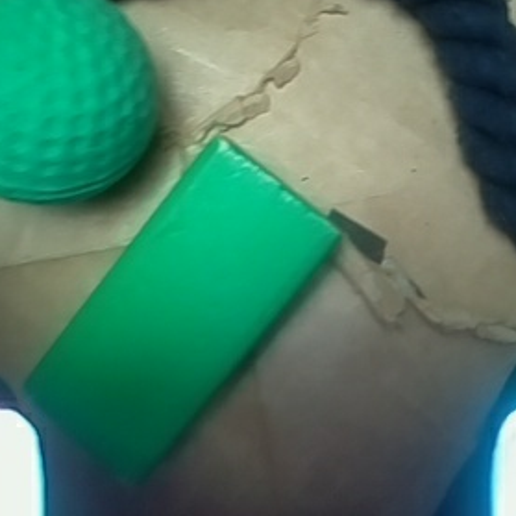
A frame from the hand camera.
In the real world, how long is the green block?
approx. 62 mm
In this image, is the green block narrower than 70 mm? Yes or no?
yes
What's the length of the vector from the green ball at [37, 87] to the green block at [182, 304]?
approx. 45 mm
